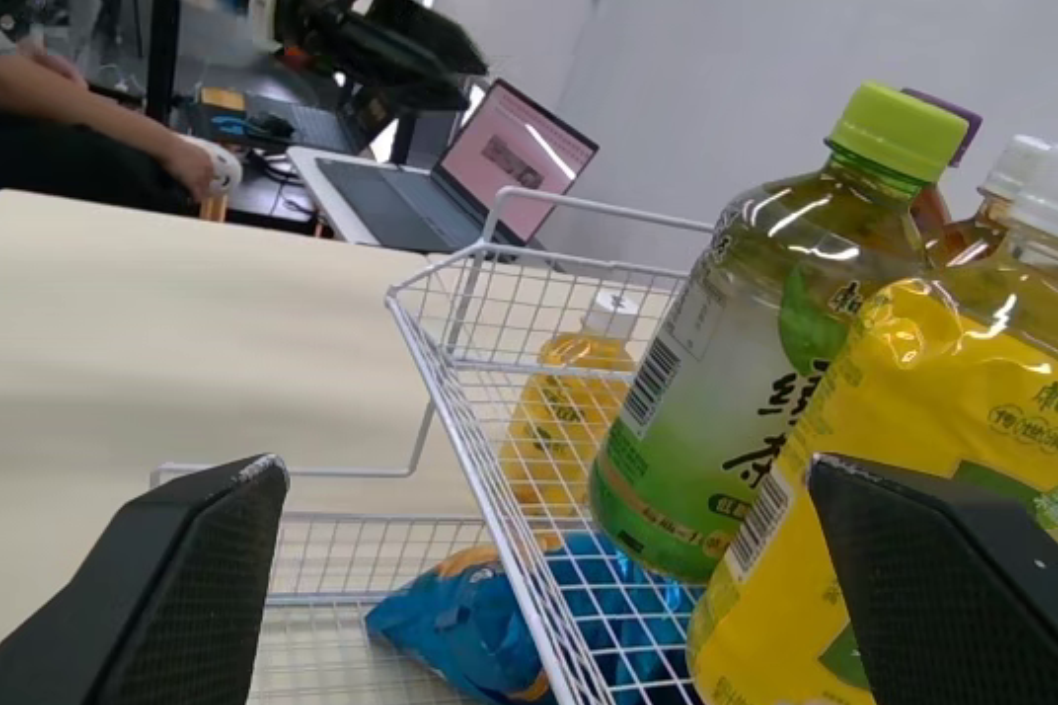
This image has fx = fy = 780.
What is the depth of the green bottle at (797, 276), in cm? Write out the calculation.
Physical size ≈ 15.1 cm
Edges: (615, 538), (920, 101)
Apparent size = √((920 − 615)² + (538 − 101)²) = 533 px
Depth = focal length × physical size / apparent size = 780 × 15.1 / 533 = 22.1 cm
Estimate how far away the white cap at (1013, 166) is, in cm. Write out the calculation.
Physical size ≈ 1.4 cm
Edges: (997, 193), (1033, 137)
Apparent size = √((1033 − 997)² + (193 − 137)²) = 67 px
Depth = focal length × physical size / apparent size = 780 × 1.4 / 67 = 16.3 cm
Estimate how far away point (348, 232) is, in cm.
112.2
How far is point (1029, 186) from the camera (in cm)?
16.0
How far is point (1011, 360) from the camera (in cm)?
14.7
